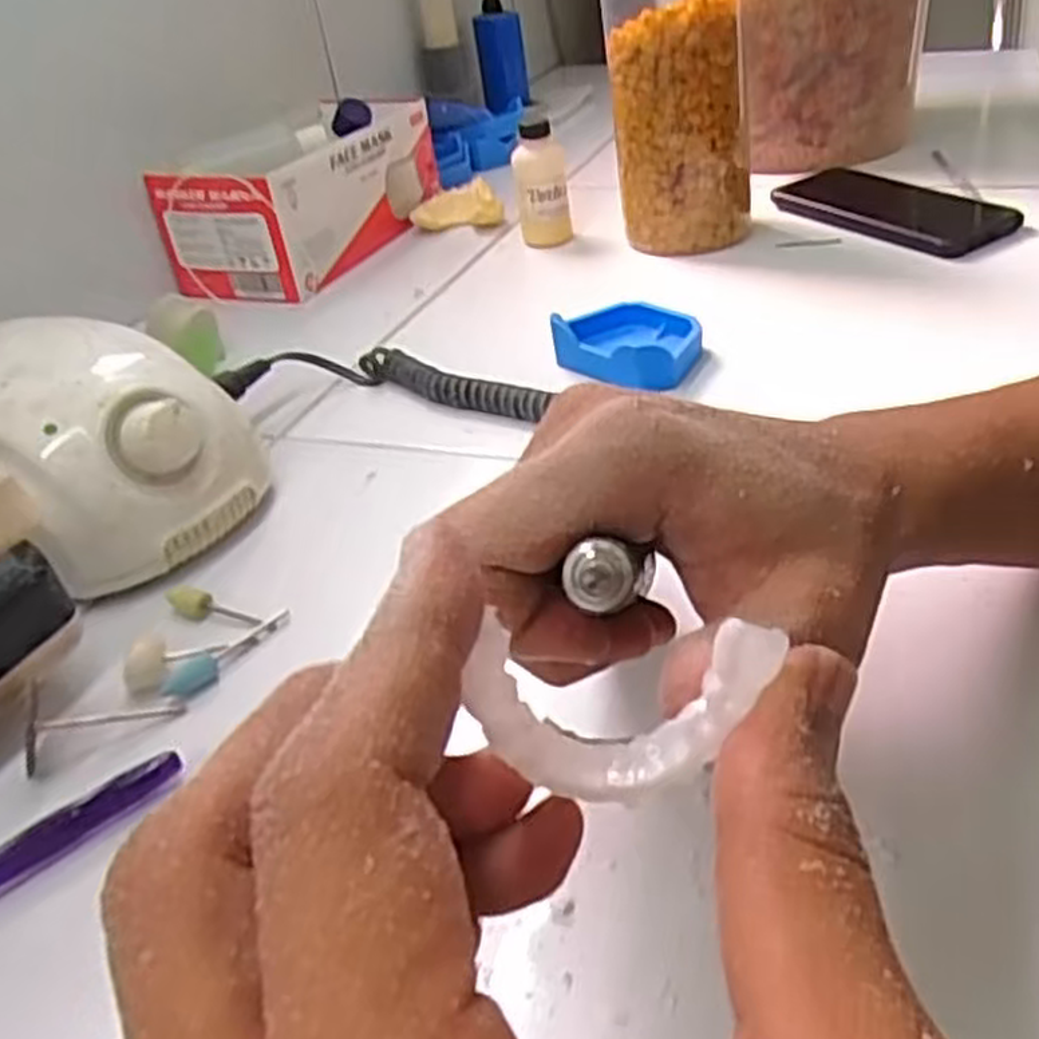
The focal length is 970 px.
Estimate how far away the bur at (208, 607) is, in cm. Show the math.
Edge pixels: (166, 599), (262, 620)
Physical size ≈ 3.7 cm
Size in the image = √((262 − 166)² + (620 − 599)²) = 98 px
Depth = focal length × physical size / size in the image = 970 × 3.7 / 98 = 36.6 cm
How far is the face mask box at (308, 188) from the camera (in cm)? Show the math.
Edge pixels: (167, 259), (435, 154)
Physical size ≈ 21.4 cm
Size in the image = √((435 − 167)² + (259 − 154)²) = 288 px
Depth = focal length × physical size / size in the image = 970 × 21.4 / 288 = 72.1 cm
